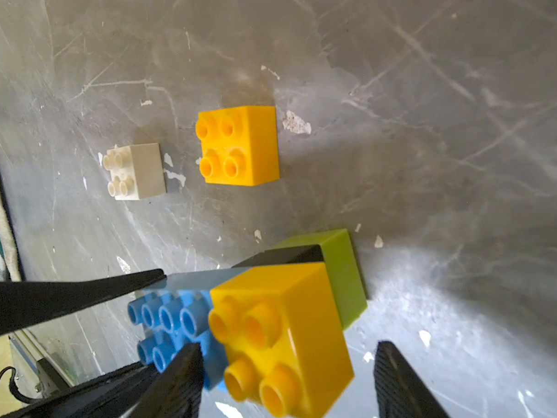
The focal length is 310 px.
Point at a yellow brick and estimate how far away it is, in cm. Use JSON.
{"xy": [297, 370], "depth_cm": 7.0}
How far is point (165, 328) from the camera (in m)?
0.100
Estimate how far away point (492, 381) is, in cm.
9.7
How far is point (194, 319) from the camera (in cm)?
8.7
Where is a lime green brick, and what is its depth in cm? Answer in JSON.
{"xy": [334, 242], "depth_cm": 11.1}
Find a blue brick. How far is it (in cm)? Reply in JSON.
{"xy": [172, 307], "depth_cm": 9.7}
